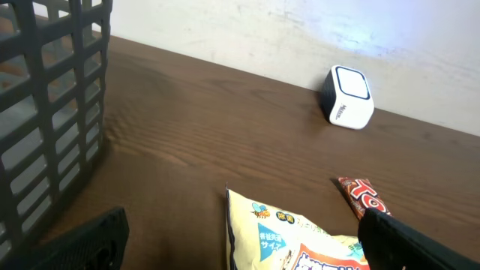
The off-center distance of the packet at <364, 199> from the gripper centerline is sixteen centimetres to the right.
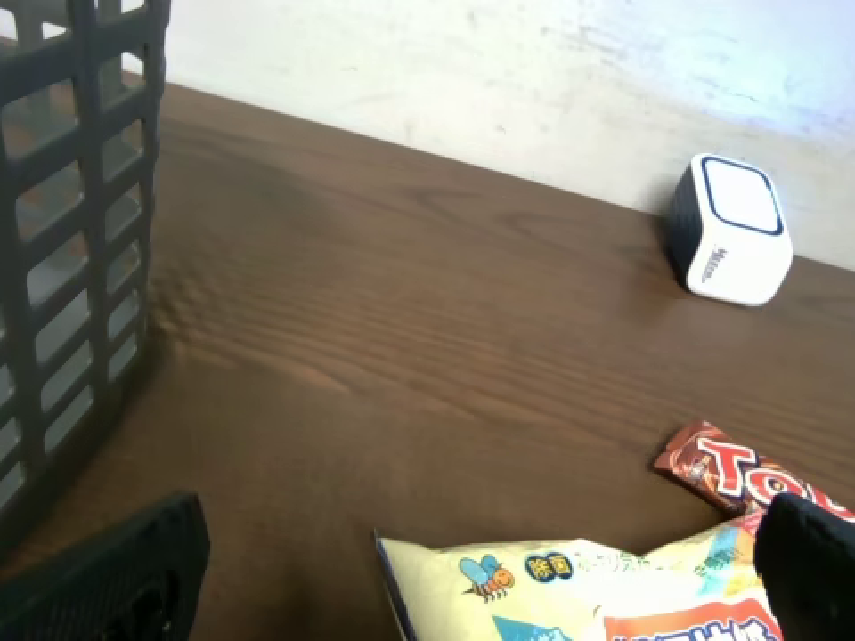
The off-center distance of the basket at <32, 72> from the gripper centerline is ten centimetres to the left.
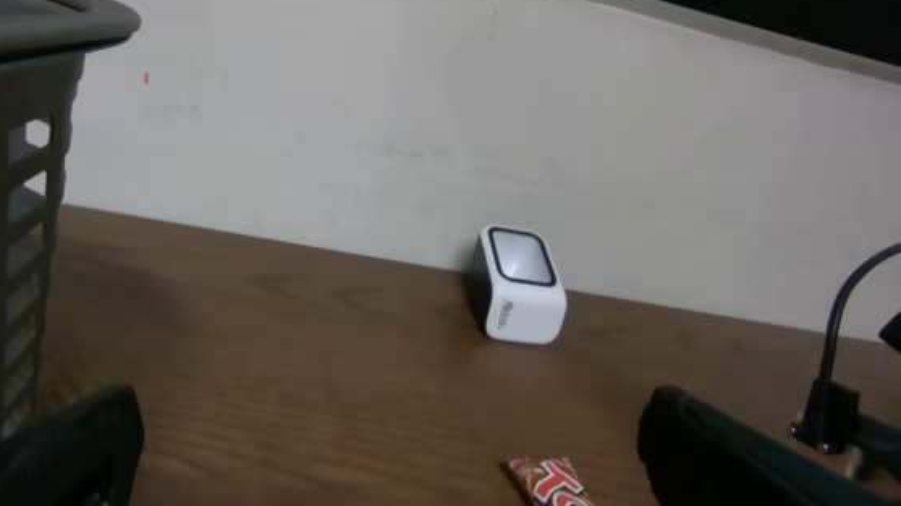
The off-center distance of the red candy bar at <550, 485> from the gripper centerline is twelve centimetres to the right.
